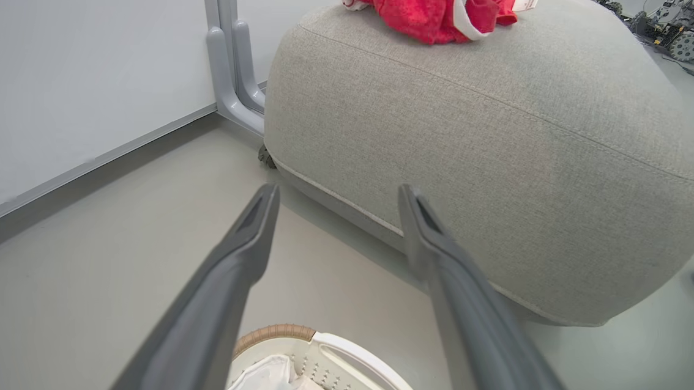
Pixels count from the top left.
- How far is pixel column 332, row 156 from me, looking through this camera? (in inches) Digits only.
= 17.3
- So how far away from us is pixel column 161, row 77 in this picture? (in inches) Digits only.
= 21.7
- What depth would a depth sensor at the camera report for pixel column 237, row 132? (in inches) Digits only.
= 29.6
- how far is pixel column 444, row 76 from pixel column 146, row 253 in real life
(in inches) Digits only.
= 20.6
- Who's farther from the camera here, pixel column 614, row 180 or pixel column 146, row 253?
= pixel column 146, row 253
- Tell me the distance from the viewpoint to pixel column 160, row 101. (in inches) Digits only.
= 22.5
